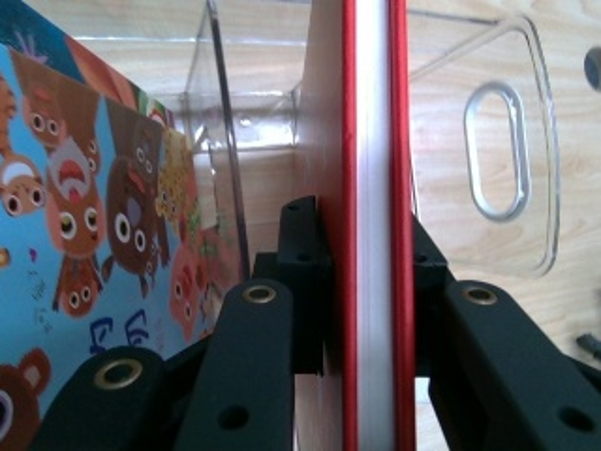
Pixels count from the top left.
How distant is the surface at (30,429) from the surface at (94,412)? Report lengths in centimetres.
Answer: 7.2 centimeters
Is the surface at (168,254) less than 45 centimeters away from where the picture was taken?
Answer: yes
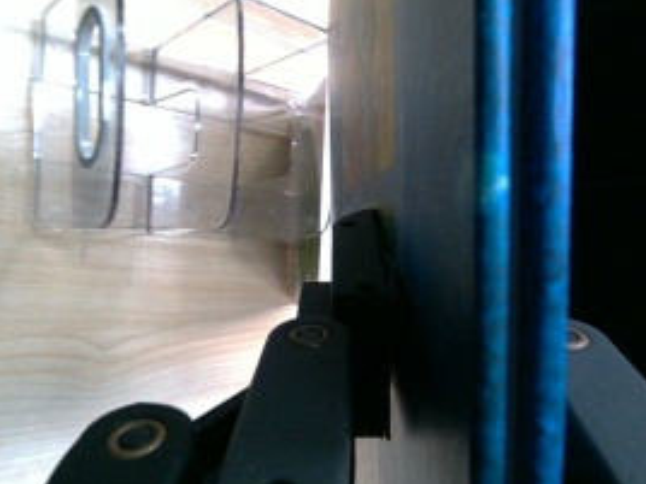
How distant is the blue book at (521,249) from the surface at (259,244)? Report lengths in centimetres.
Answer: 43.7 centimeters
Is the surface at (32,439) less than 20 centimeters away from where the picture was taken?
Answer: no
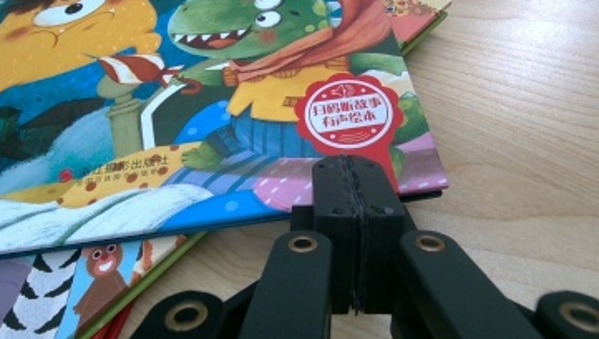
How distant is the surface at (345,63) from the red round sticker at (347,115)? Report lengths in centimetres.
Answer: 2.9 centimeters
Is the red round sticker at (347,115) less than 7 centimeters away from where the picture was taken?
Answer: no
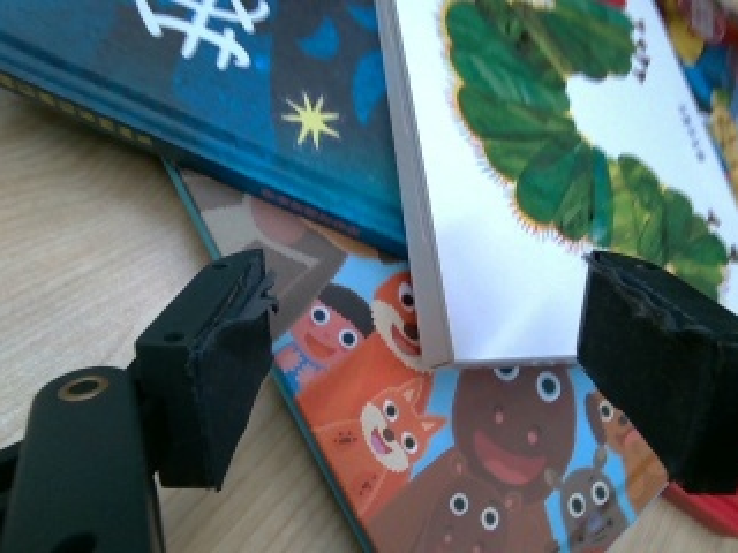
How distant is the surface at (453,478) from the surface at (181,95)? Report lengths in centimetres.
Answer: 12.5 centimeters
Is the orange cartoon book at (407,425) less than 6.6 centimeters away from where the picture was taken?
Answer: no
